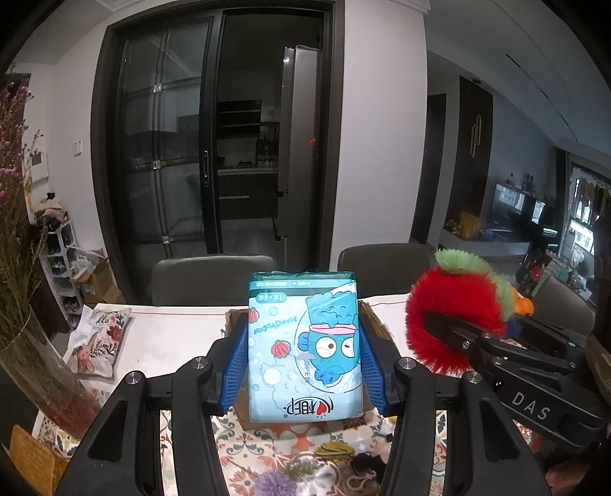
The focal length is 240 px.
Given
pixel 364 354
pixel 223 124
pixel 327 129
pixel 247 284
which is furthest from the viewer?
pixel 223 124

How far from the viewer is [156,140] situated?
1.09 m

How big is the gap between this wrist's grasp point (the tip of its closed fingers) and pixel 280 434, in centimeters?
30.4

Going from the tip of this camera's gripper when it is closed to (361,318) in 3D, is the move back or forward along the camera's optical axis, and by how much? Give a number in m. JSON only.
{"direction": "back", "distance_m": 0.024}

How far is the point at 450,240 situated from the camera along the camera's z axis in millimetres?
2329

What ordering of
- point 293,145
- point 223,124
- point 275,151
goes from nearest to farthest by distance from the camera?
point 293,145 < point 223,124 < point 275,151

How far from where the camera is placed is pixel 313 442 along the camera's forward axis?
0.29 meters

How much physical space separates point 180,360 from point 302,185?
1.33 meters

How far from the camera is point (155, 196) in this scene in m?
1.25

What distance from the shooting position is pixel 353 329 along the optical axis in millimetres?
100

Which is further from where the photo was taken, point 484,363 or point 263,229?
point 263,229

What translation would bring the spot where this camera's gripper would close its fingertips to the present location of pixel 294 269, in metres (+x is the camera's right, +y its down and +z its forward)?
(-0.064, 0.047, 1.700)

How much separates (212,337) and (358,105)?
132.7cm

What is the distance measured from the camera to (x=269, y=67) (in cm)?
242.3

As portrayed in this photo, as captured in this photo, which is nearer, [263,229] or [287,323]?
[287,323]

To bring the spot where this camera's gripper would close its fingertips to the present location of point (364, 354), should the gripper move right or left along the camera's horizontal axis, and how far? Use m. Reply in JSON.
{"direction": "right", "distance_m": 0.026}

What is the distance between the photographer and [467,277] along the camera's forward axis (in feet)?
0.40

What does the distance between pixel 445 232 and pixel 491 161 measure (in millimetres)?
1229

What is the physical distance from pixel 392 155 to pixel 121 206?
5.939ft

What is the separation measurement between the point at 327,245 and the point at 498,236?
2.57m

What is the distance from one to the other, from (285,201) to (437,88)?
263.7cm

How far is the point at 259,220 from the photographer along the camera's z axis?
10.845 feet

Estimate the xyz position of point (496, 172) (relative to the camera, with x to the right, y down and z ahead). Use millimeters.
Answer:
(2567, -1157, 2156)

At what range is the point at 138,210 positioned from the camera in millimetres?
1264

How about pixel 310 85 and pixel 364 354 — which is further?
pixel 310 85

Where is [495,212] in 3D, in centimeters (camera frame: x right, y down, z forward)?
(266.7, -64.8, 239.5)

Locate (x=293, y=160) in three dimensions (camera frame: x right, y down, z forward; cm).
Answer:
(-5.8, -64.6, 143.6)
